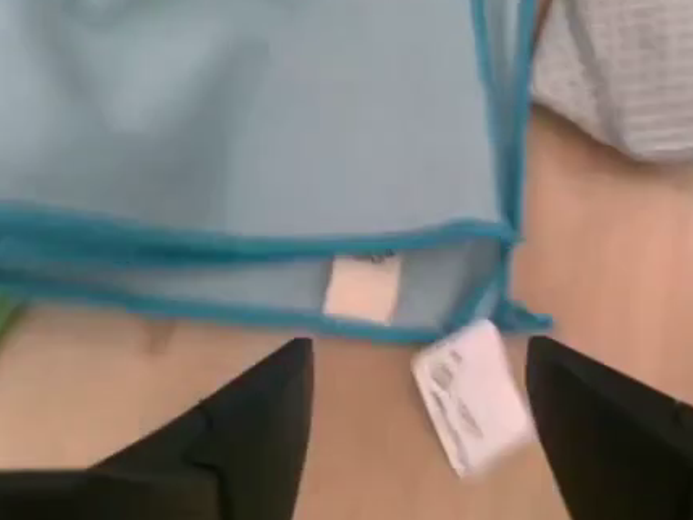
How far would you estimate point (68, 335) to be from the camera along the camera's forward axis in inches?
6.49

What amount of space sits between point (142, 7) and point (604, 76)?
6.66 inches

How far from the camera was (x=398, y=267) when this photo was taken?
7.14 inches

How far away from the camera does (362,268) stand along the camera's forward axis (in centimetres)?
18.0

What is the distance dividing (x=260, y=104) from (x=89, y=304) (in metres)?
0.09

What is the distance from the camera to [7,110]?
0.406ft

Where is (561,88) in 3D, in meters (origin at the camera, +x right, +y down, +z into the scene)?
(0.084, -0.067, 0.201)

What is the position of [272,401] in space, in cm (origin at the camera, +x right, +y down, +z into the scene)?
(-1.1, 2.1, 7.6)

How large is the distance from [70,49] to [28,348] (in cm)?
8.8

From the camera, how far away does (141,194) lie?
0.474 feet

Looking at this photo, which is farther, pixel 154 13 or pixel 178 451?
pixel 154 13

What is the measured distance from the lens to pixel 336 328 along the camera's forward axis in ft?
0.58

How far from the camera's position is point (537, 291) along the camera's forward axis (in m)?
0.20

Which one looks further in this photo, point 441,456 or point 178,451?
point 441,456

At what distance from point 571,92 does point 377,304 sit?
0.11 meters

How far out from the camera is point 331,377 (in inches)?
7.04

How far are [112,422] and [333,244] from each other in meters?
0.09

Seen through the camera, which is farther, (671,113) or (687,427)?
(671,113)

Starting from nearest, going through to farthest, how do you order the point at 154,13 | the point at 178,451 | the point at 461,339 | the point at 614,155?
the point at 178,451 < the point at 154,13 < the point at 461,339 < the point at 614,155

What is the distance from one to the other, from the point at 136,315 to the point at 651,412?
14.8cm

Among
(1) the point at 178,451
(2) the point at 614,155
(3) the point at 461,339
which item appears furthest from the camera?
(2) the point at 614,155

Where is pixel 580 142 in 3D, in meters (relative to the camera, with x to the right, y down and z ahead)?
(0.099, -0.049, 0.215)

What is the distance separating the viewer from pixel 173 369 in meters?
0.17
